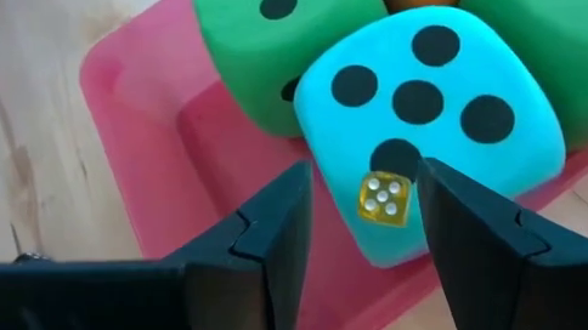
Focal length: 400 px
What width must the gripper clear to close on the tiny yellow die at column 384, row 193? Width-wise, the tiny yellow die at column 384, row 193 comes in at 0.6 inches.
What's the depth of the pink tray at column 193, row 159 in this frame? From the lens, the pink tray at column 193, row 159 is about 9.5 inches away.
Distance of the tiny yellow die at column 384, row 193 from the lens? Seen from the camera, the tiny yellow die at column 384, row 193 lies at a depth of 4.8 inches.
